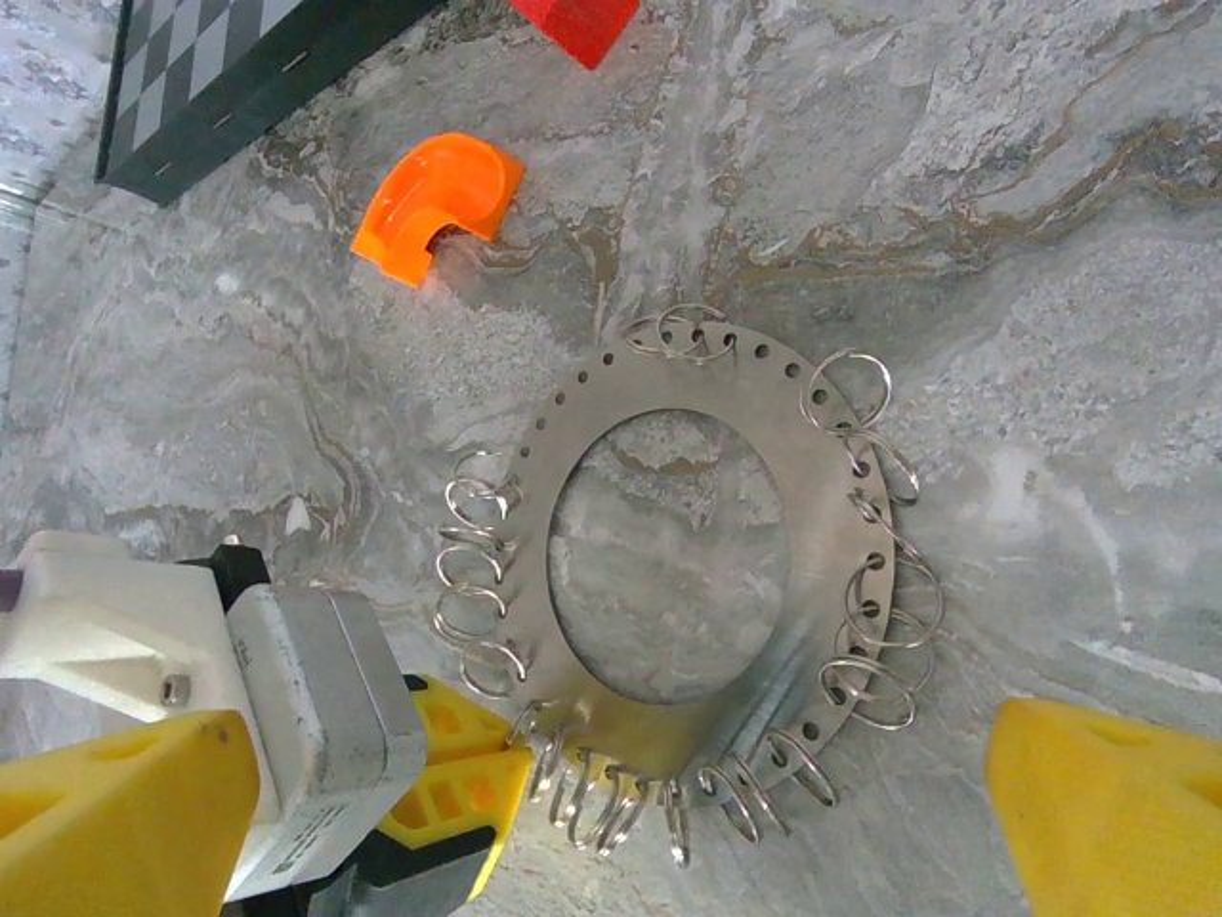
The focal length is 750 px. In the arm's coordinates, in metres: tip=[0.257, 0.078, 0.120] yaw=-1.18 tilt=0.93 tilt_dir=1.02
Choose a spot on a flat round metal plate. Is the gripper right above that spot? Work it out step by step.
Flat round metal plate: pixel (821, 631)
Where the gripper would land: (900, 698)
Offset right in the image ≈ -0.017 m
Offset up in the image ≈ 0.016 m
Image right, in the arm's axes = (cos(yaw), sin(yaw)) = (cos(-1.18), sin(-1.18)) = (0.381, -0.925)
Image up, in the arm's axes = (-sin(yaw), cos(yaw)) = (0.925, 0.381)
Move = offset right · image right + offset up · image up = -0.017 · (0.381, -0.925) + 0.016 · (0.925, 0.381) = (0.008, 0.022) m
New position = tip + move = (0.257, 0.078) + (0.008, 0.022) = (0.265, 0.100) m
Distance to move = √(0.008² + 0.022²) = 0.023 m
Lined up (within 0.02 m)? 0.023 ≥ 0.02, so no
